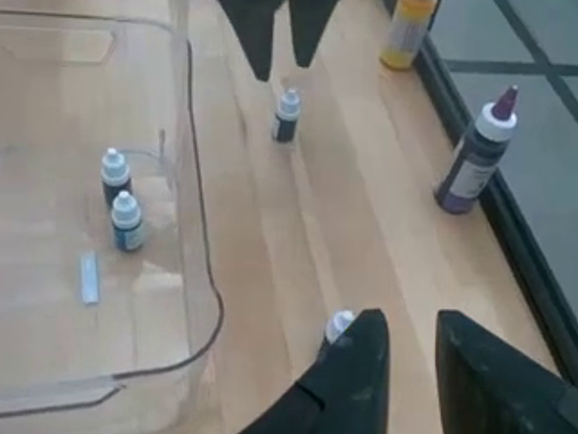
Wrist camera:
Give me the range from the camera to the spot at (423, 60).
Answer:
Roughly 595 mm
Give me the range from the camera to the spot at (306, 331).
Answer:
Roughly 397 mm
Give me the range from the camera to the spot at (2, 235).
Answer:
Roughly 408 mm
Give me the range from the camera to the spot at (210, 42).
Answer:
Roughly 576 mm
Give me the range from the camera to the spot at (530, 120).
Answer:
Roughly 1987 mm
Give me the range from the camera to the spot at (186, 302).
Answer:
Roughly 397 mm
